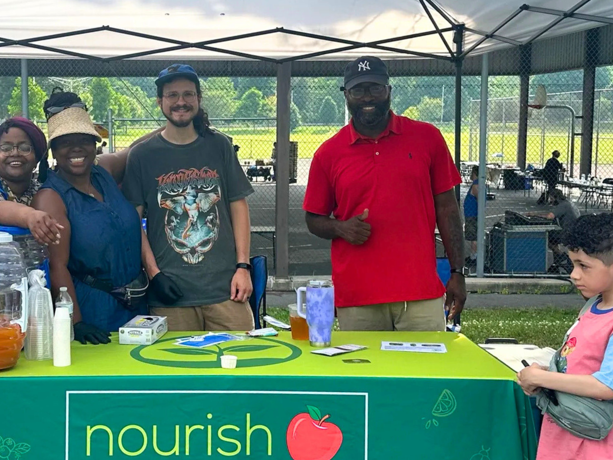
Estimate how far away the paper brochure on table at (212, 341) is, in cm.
407.4
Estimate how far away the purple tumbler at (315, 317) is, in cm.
398.8
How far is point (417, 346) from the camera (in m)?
4.043
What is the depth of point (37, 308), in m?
3.693
